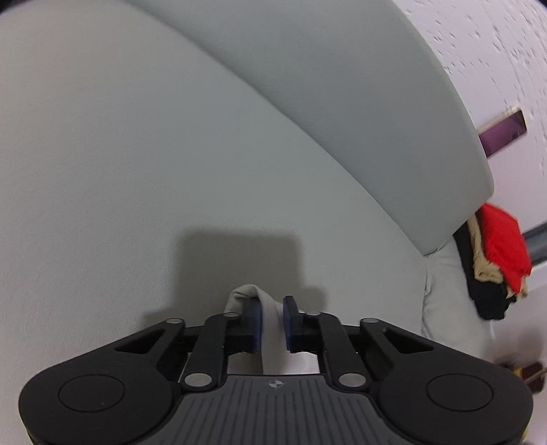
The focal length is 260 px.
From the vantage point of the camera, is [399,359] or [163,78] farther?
[163,78]

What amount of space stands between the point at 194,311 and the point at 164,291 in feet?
0.073

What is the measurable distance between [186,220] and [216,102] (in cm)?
14.7

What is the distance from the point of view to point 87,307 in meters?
0.107

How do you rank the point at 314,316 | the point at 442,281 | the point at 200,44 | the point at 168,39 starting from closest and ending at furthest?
the point at 314,316, the point at 168,39, the point at 200,44, the point at 442,281

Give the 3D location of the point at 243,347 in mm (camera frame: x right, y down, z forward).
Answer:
(-12, 47, 92)

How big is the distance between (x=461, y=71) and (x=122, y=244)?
1.992 ft

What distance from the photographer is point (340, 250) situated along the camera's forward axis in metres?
0.282

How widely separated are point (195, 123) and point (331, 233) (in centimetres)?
18.0

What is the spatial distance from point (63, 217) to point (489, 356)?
2.499 feet

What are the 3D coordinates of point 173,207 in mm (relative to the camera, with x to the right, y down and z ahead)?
(-68, -11, 171)

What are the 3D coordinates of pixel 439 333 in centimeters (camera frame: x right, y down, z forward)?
(30.8, 20.2, 38.5)

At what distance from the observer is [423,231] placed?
47.4 centimetres

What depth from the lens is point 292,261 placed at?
22.5cm

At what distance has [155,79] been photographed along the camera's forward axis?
0.683ft

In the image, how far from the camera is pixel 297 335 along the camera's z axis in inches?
3.75

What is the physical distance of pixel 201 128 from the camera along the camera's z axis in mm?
222

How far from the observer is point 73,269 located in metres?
0.110

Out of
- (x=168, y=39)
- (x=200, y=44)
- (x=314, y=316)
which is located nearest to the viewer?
(x=314, y=316)

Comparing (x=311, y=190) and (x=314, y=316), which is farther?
(x=311, y=190)

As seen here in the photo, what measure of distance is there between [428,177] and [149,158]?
1.437ft

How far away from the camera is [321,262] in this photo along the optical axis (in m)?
0.251

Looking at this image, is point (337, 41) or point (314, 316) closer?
point (314, 316)
